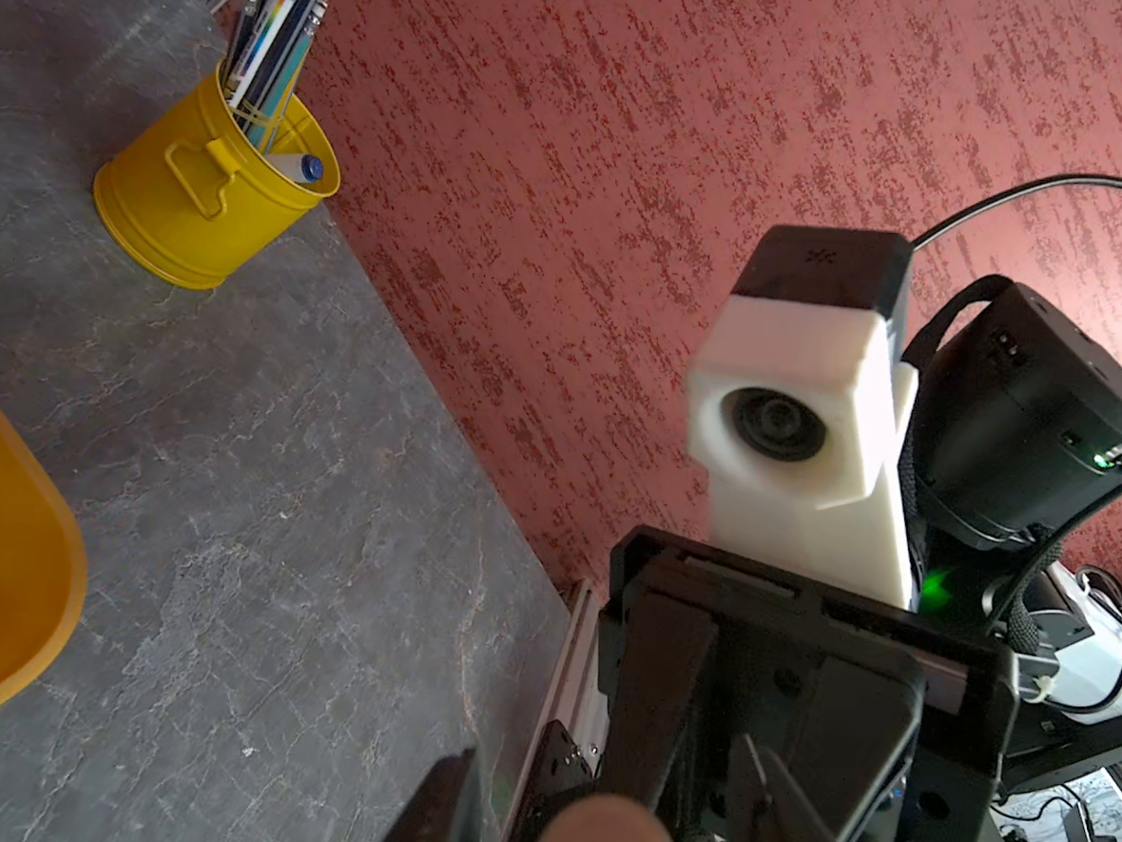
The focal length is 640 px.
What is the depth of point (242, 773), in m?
0.332
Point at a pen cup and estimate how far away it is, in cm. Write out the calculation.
Pixel: (189, 196)
Edge pixels: (126, 250), (305, 107)
Span in pixels = √((305 − 126)² + (250 − 107)²) = 229 px
Physical span ≈ 14.7 cm
Distance = focal length × physical span ÷ span in pixels = 640 × 14.7 ÷ 229 = 41.1 cm
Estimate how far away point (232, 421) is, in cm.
42.6
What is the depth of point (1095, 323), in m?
0.640
